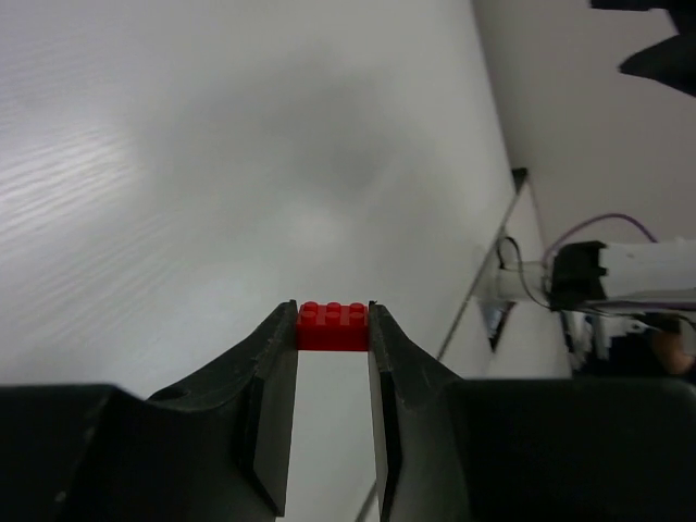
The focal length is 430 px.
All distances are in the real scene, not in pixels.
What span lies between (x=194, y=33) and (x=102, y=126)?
97mm

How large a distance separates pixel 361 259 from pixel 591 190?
659mm

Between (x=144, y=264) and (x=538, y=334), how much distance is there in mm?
864

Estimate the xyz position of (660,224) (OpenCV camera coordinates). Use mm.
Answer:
(604, -72, 826)

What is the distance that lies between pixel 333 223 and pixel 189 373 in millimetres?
180

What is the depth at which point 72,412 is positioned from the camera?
33mm

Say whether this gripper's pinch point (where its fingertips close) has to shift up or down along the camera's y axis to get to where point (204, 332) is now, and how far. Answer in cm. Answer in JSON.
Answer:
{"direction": "down", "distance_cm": 2.7}

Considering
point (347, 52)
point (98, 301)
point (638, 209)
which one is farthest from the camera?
point (638, 209)

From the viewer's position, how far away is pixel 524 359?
824mm

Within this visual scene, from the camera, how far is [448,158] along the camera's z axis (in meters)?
0.598

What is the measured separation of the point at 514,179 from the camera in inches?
35.30

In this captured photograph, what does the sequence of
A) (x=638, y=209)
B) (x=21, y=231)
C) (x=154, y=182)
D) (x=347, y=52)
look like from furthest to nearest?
(x=638, y=209) > (x=347, y=52) > (x=154, y=182) > (x=21, y=231)

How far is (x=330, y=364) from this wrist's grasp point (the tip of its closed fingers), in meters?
0.232

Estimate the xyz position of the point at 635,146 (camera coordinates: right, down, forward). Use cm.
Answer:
(52.0, -21.1, 77.4)

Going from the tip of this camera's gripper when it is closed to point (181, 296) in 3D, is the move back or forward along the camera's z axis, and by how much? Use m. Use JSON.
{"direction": "forward", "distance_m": 0.113}

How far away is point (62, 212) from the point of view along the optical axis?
0.700 feet

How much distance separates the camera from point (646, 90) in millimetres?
722

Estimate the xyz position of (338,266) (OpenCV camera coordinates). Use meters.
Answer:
(-0.012, 0.005, 0.387)

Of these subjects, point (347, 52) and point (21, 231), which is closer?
point (21, 231)

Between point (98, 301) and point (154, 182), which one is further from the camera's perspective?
point (154, 182)

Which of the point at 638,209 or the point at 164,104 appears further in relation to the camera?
the point at 638,209

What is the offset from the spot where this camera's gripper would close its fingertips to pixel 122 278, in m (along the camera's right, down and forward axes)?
(-0.121, -0.009, 0.086)

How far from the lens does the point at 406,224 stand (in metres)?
0.490

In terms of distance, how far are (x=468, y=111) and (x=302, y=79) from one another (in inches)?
15.22

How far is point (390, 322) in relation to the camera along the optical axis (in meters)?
0.123

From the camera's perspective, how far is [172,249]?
10.21 inches

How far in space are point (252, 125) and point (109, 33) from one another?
105mm
